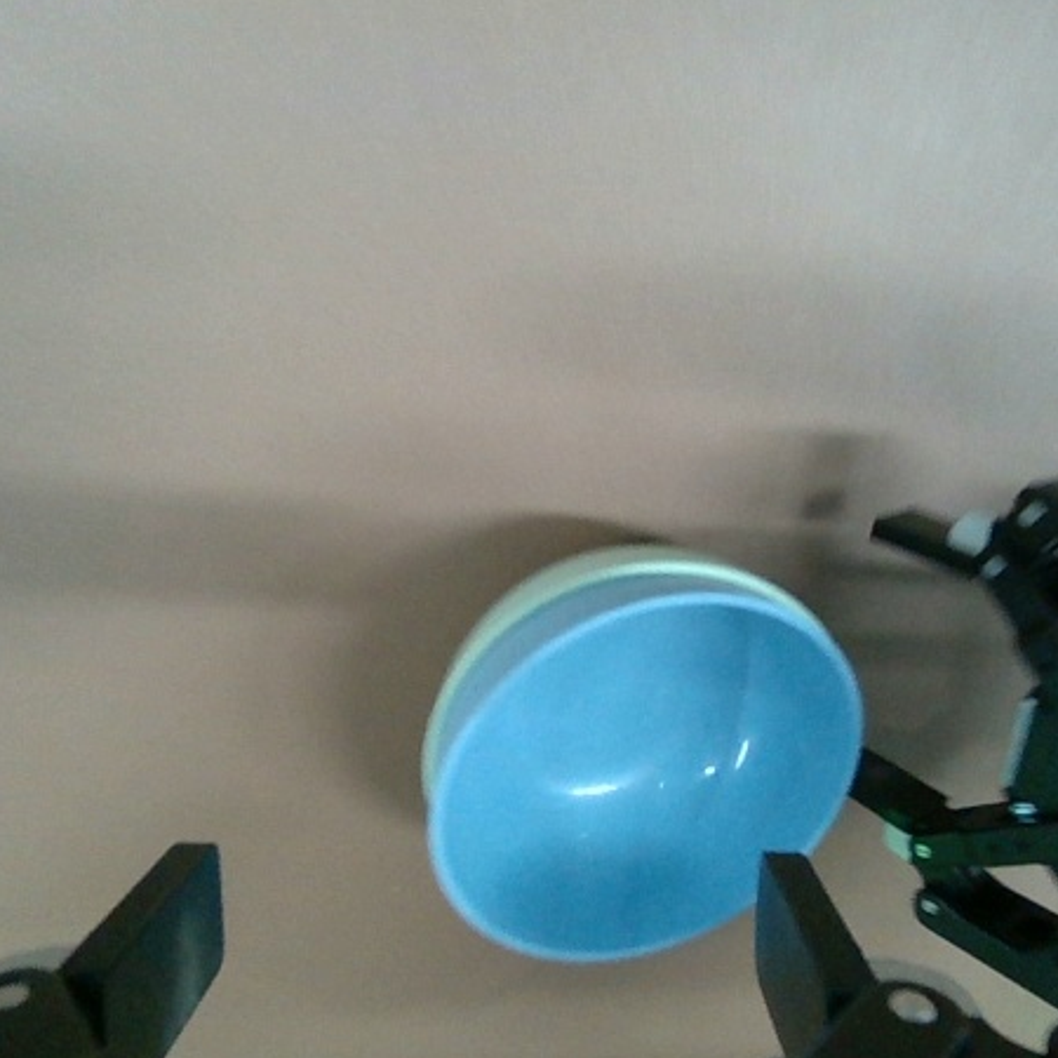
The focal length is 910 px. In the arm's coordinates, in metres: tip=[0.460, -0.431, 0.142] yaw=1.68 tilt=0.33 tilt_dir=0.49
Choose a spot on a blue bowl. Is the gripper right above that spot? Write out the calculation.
Blue bowl: at (647, 711)
Where the gripper would land: (466, 667)
Error right in the picture ≈ 0.061 m
Error up in the picture ≈ -0.047 m
Picture right, in the arm's axes = (cos(yaw), sin(yaw)) = (cos(1.68), sin(1.68)) = (-0.109, 0.994)
Picture up, in the arm's axes = (-sin(yaw), cos(yaw)) = (-0.994, -0.109)
Move = error right × picture right + error up × picture up = 0.061 × (-0.109, 0.994) + (-0.047) × (-0.994, -0.109) = (0.040, 0.066) m
Goal = tip + move = (0.460, -0.431) + (0.040, 0.066) = (0.500, -0.365) m
Length of the move = √(0.040² + 0.066²) = 0.077 m
Lined up (within 0.02 m)? 0.077 ≥ 0.02, so no
